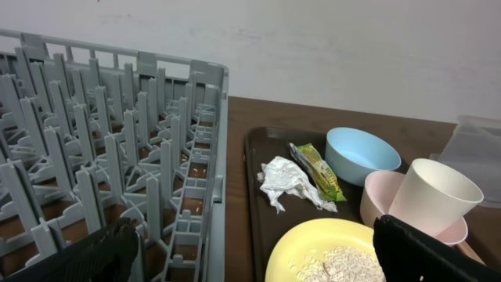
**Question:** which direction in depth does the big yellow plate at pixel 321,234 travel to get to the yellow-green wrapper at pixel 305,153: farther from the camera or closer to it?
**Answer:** Farther.

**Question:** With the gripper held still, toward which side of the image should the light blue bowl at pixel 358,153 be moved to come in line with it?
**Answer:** Left.

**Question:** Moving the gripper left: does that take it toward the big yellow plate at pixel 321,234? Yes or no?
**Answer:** No.

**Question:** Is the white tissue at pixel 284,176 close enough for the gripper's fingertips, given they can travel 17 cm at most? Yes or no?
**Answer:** No.

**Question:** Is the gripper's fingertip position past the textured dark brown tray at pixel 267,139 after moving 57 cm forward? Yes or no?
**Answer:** Yes.

